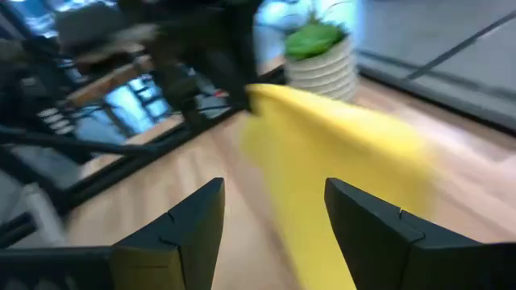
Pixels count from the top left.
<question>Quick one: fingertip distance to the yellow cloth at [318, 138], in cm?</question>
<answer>6.9</answer>
